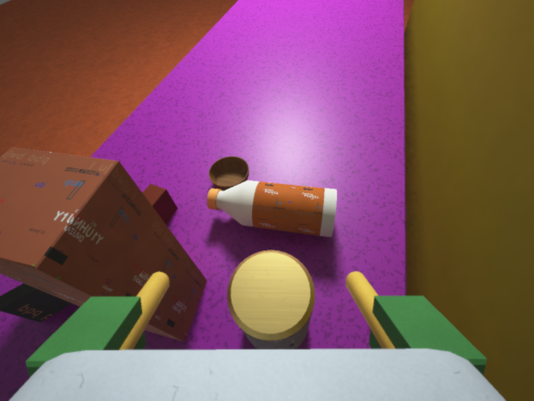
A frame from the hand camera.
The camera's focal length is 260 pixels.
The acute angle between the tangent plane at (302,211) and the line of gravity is 51 degrees.
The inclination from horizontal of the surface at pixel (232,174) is 0 degrees.
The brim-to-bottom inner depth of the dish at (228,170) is 2.1 centimeters.
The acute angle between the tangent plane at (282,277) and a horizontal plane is 0 degrees.
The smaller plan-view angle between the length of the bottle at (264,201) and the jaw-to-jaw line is 12 degrees.
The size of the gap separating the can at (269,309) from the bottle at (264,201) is 6.6 centimeters.
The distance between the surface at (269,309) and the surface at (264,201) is 15.0 centimeters.
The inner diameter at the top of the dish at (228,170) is 6.3 centimeters.
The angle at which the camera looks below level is 54 degrees.
